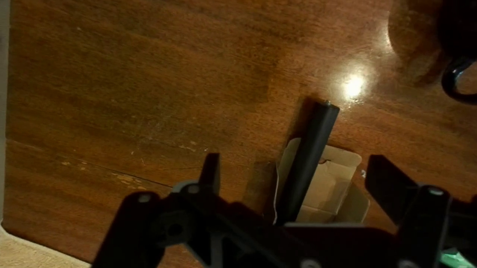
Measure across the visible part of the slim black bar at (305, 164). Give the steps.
Physical span ≈ 2.4 cm
Endpoints: (293, 160), (316, 168)
Span in the image = √((316 − 293)² + (168 − 160)²) = 24 px
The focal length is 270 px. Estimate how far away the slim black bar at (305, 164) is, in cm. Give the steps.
Distance from the camera = focal length × physical span / span in the image = 270 × 2.4 / 24 = 27.0 cm
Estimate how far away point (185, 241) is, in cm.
11.6
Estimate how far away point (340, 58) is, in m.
0.279
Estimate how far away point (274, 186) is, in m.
0.324
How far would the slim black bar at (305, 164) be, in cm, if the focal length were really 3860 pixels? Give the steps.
Distance from the camera = focal length × physical span / span in the image = 3860 × 2.4 / 24 = 386.0 cm
